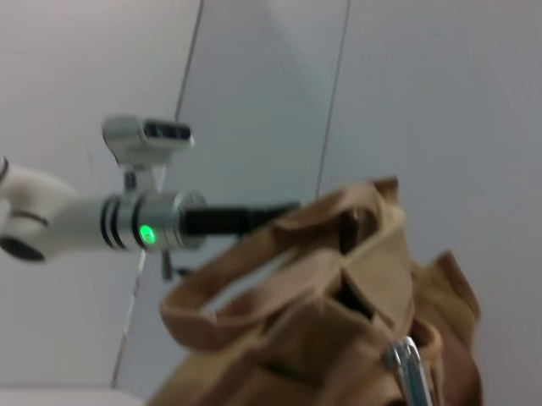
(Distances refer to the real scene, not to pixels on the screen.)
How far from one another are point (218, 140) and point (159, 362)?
0.447m

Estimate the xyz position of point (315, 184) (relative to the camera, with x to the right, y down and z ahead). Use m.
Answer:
(0.066, -0.033, 0.873)

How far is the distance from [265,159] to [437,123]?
330mm

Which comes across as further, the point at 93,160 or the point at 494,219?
the point at 93,160

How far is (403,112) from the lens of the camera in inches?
31.16

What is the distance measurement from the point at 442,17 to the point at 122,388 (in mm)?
881

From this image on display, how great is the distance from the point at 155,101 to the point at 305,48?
13.80 inches

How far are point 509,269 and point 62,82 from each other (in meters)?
0.804

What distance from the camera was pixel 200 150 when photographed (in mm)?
1075

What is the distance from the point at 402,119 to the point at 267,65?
1.126 feet

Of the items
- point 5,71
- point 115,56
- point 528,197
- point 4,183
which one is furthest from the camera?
point 115,56

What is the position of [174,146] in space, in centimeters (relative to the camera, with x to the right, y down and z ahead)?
(-8.9, -5.0, 45.1)

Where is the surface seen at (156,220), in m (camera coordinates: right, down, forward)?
(-0.101, 0.014, 0.431)

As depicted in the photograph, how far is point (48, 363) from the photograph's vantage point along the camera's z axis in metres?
0.924

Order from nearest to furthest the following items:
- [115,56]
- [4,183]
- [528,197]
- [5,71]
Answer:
[4,183] < [528,197] < [5,71] < [115,56]

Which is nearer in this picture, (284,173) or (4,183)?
(4,183)

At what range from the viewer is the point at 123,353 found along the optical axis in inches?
40.74

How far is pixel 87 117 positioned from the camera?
0.982m

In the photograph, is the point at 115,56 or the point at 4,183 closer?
the point at 4,183

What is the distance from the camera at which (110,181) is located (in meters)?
1.018

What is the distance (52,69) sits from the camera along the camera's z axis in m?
0.932

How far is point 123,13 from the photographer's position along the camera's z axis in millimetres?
1046

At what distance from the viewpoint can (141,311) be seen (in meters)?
1.037
